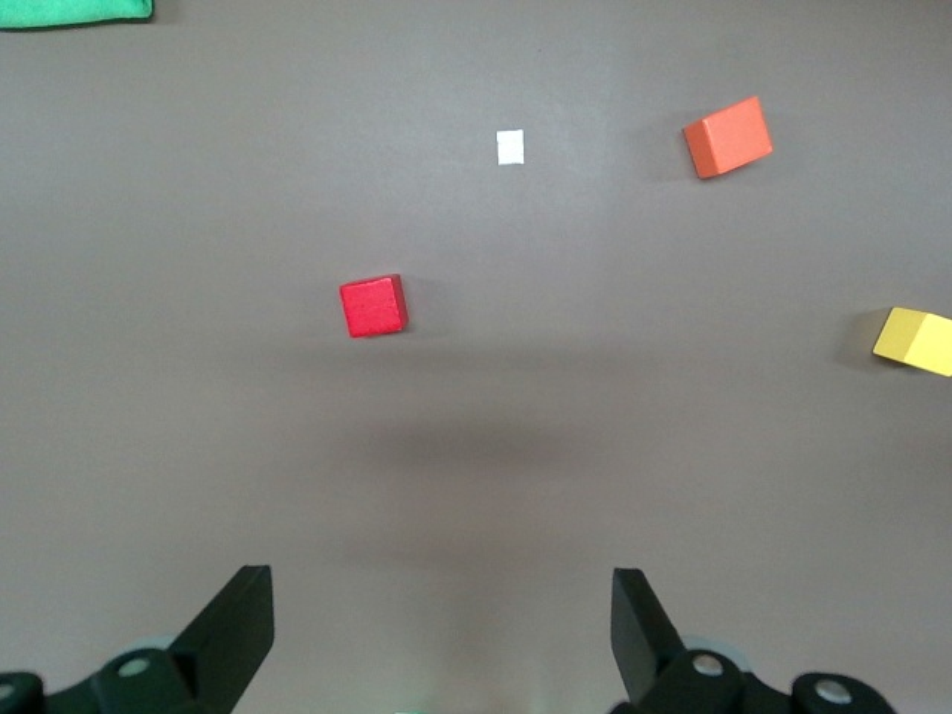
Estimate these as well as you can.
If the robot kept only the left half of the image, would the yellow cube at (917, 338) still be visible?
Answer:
no
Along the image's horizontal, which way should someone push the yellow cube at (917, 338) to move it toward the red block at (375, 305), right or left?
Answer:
left
